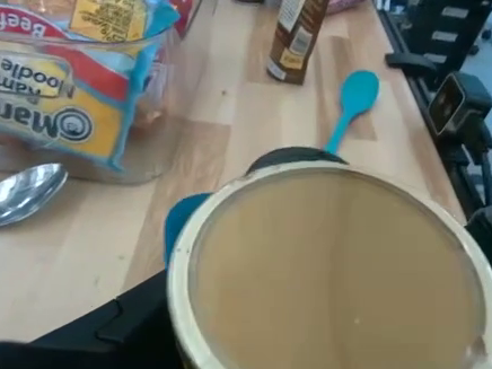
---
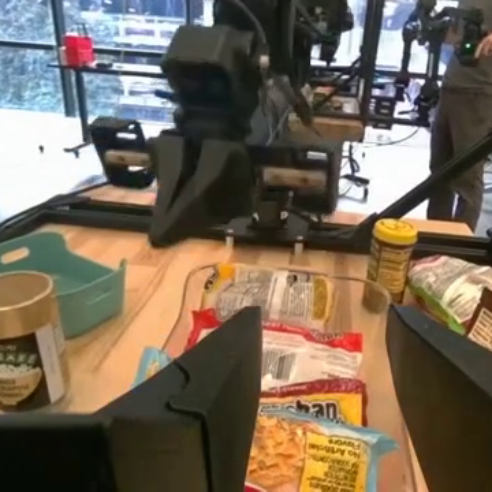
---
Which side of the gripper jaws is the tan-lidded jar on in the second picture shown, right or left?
left
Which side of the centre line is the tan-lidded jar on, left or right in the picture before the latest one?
right
